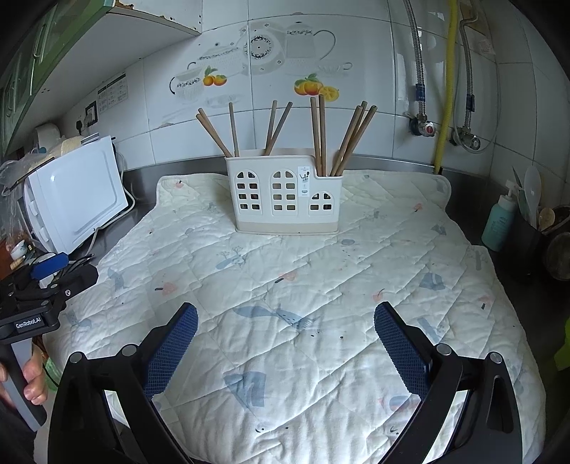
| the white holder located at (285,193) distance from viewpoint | 35.2 cm |
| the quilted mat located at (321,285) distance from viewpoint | 28.4 cm |
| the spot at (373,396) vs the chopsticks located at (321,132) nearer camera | the spot at (373,396) |
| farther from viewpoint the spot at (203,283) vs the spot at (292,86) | the spot at (292,86) |
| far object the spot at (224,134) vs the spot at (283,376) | the spot at (224,134) |
